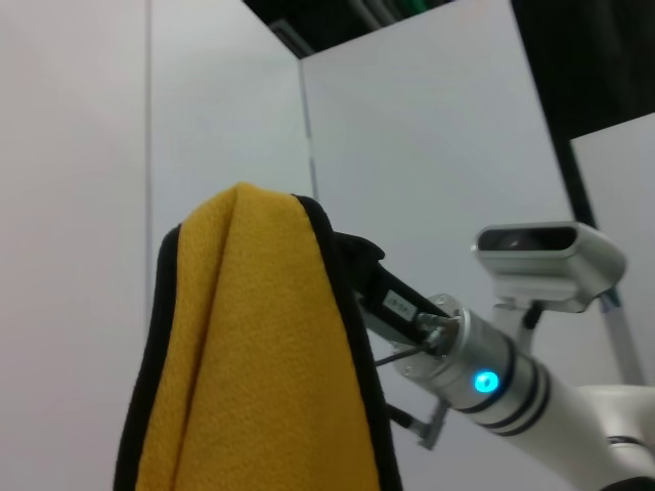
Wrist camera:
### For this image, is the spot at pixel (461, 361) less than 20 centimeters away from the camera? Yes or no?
No.

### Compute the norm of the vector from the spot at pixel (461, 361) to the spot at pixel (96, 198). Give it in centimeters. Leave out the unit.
42.2

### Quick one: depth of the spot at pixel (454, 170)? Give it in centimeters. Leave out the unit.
93.0

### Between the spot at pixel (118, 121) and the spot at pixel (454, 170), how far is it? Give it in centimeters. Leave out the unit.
49.6

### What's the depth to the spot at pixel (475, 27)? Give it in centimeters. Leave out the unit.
100.2

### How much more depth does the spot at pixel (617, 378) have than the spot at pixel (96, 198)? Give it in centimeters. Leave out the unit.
14.9

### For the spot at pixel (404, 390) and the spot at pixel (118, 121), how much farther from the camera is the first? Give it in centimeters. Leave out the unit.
20.0

